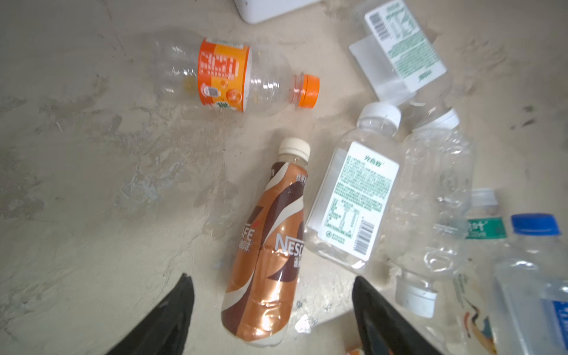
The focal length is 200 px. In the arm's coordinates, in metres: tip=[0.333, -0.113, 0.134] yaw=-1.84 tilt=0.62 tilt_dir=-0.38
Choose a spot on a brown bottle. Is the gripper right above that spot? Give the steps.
Brown bottle: pixel (271, 246)
Going straight down, the gripper lands at: (264, 254)
Gap right in the picture ≈ 0.005 m
Gap up in the picture ≈ 0.004 m
Picture right, in the arm's axes = (cos(yaw), sin(yaw)) = (cos(-1.84), sin(-1.84)) = (-0.266, -0.964)
Picture up, in the arm's axes = (-sin(yaw), cos(yaw)) = (0.964, -0.266)
Move = gap right * picture right + gap up * picture up = 0.005 * (-0.266, -0.964) + 0.004 * (0.964, -0.266) = (0.003, -0.006) m
New position = tip + move = (0.333, -0.113) + (0.003, -0.006) = (0.336, -0.119) m
Distance to move = sqrt(0.003^2 + (-0.006)^2) = 0.007 m
Lined up (within 0.02 m)? 0.007 < 0.02, so yes
